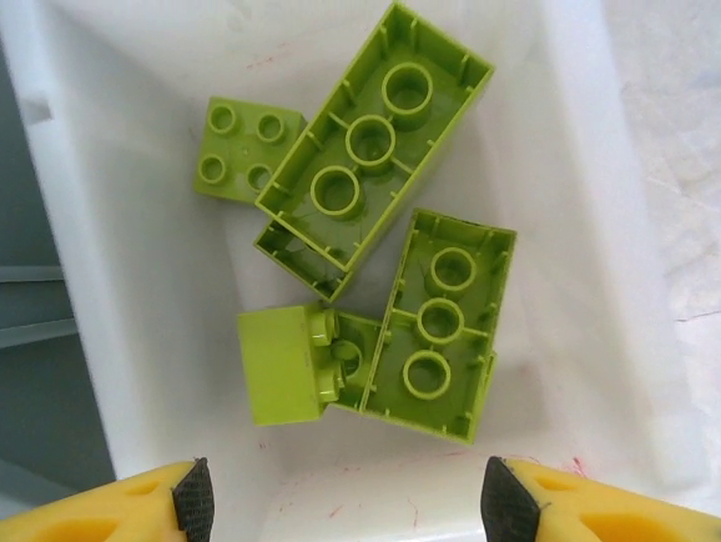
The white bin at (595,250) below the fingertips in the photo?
No.
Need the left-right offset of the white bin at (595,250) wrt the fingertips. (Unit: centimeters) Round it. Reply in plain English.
The lateral shift required before the jaws line up with the white bin at (595,250) is 5 centimeters to the right.
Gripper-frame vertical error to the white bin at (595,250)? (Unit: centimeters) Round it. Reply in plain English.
For the arm to point straight at the white bin at (595,250), its up/down shift in gripper coordinates is 4 centimeters up.
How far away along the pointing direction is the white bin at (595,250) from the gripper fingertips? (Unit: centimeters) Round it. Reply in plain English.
To be level with the white bin at (595,250), the gripper must still advance 2 centimeters.
